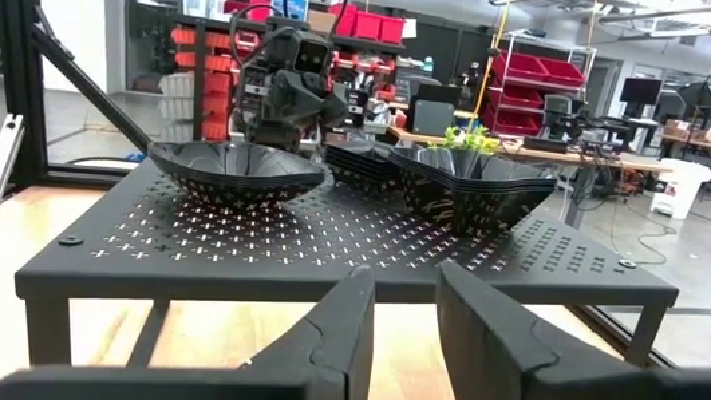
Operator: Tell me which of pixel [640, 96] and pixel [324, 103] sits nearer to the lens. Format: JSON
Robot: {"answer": "pixel [324, 103]"}
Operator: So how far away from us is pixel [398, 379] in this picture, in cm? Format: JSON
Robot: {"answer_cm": 37}
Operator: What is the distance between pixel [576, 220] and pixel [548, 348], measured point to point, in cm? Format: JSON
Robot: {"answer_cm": 319}
